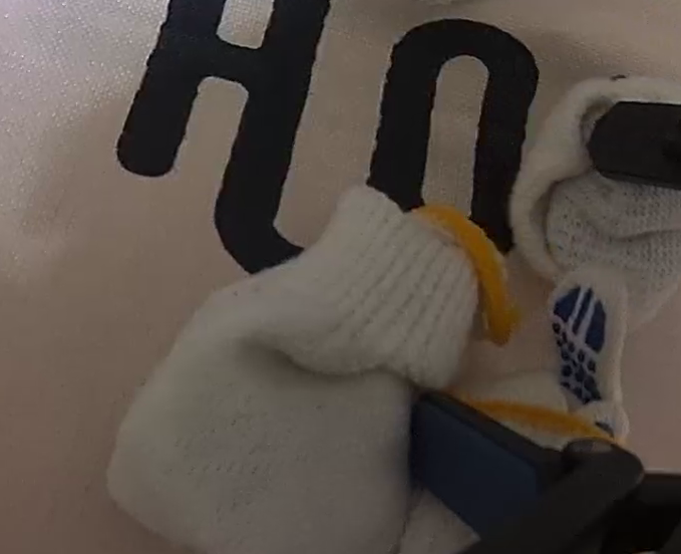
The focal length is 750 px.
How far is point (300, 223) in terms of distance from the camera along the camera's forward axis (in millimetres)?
197

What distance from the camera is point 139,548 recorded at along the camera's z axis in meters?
0.160

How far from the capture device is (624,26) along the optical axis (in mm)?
219

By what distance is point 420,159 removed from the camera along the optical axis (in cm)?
21.1

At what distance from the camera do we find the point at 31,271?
6.83 inches

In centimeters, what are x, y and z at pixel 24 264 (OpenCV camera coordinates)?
(-7.8, -0.3, 17.3)

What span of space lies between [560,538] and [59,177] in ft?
0.504

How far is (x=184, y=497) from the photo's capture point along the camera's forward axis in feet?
0.413

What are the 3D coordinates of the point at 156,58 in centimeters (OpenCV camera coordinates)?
(-5.1, -6.2, 20.0)

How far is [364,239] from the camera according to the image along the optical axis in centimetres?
14.7

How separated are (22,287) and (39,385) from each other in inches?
0.99

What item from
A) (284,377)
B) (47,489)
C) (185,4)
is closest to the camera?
(284,377)

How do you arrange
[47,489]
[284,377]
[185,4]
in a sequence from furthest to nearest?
[185,4]
[47,489]
[284,377]

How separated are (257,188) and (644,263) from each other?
10.1 centimetres

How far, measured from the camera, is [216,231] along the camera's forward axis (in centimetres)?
19.0

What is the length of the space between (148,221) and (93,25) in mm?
63

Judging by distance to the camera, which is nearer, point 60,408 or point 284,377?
point 284,377

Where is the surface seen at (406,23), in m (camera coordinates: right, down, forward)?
(0.021, -0.073, 0.210)

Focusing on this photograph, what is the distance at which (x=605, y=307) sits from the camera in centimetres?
15.9

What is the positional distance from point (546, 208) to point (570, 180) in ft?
0.034
